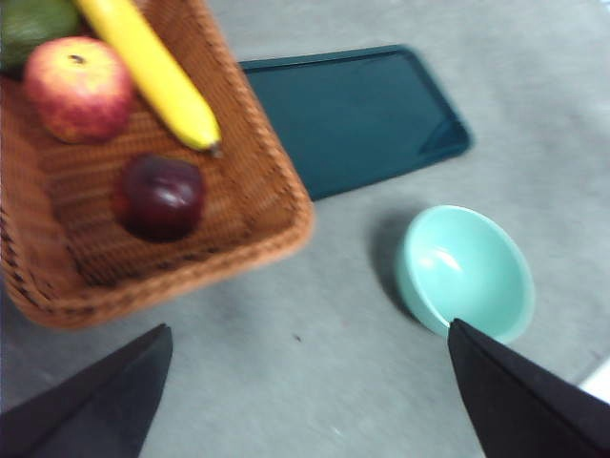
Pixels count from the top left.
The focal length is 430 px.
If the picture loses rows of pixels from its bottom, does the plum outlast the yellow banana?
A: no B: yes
A
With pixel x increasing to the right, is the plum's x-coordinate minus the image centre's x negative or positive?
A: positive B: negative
B
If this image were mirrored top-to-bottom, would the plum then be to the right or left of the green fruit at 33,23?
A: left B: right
B
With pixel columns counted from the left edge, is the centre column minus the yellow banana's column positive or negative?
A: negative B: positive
B
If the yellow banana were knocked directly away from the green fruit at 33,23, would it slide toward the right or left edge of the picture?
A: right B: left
A
